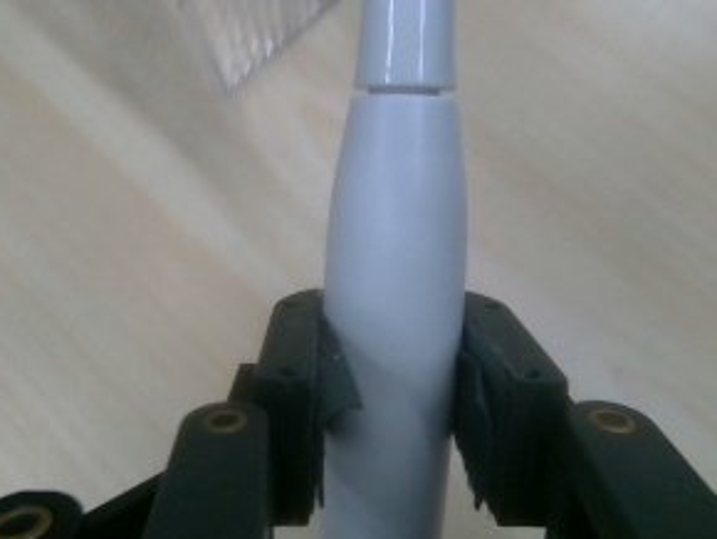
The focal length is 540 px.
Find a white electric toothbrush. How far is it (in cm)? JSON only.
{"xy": [396, 250], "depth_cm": 8.3}
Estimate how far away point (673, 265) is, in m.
0.18
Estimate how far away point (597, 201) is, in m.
0.19
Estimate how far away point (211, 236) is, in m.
0.19
